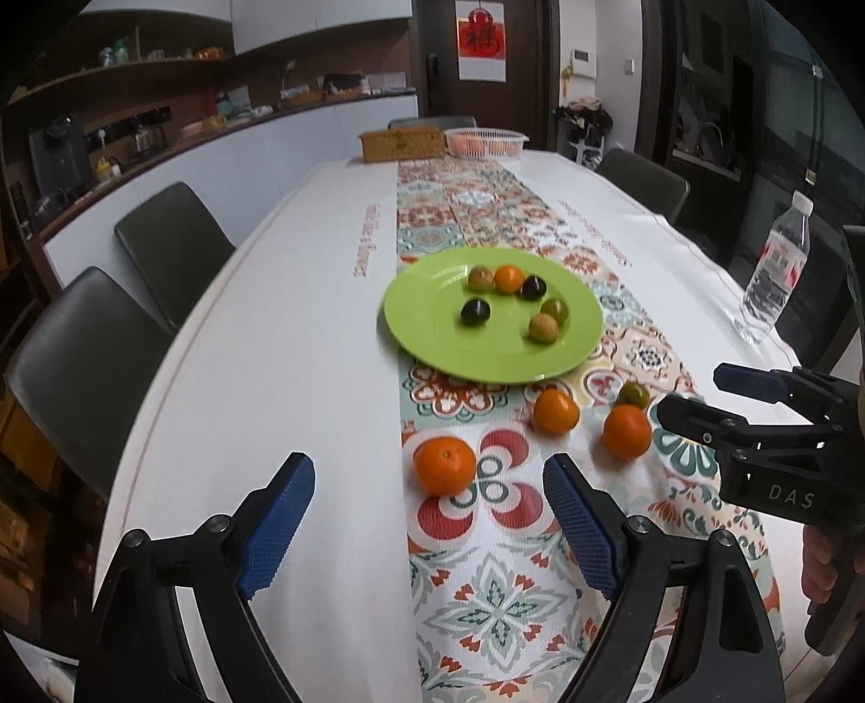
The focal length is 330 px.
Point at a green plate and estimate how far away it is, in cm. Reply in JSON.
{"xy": [425, 298], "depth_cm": 33.5}
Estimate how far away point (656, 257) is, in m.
0.425
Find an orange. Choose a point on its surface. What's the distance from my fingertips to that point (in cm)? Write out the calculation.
Where the fingertips would meet: at (428, 454), depth ≈ 13.1 cm
Orange: at (446, 462), depth ≈ 18.9 cm
Forward = object depth - fingertip depth = 18.9 - 13.1 = 5.8 cm
Right of the fingertips ≈ 1.0 cm
Down from the fingertips ≈ 2.1 cm
Distance = sqrt(forward^2 + right^2 + down^2) = sqrt(5.8^2 + 1.0^2 + 2.1^2) = 6.2 cm
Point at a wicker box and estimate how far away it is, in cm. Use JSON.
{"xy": [416, 143], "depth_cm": 82.3}
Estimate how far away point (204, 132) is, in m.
1.037
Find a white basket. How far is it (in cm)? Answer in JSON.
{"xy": [470, 143], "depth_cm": 81.7}
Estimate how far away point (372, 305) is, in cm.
34.9
